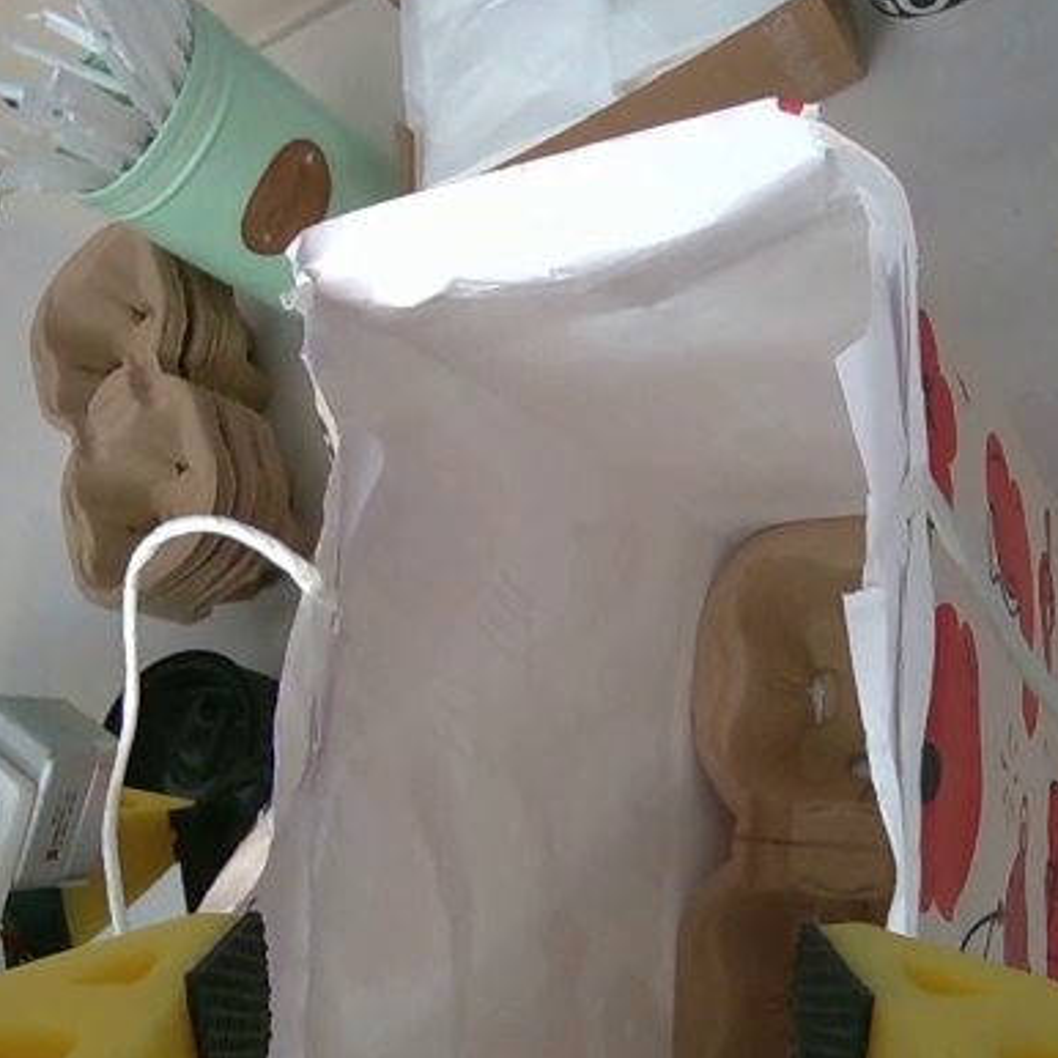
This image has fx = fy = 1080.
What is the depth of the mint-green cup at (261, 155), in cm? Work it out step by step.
Actual size ~ 9.6 cm
Edges: (199, 265), (300, 89)
Apparent size = sqrt((300 - 199)**2 + (265 - 89)**2) = 203 px
Depth = focal length * actual size / apparent size = 1080 * 9.6 / 203 = 51.1 cm
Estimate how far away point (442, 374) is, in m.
0.240
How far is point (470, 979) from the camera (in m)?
0.271
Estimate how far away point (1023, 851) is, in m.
0.248
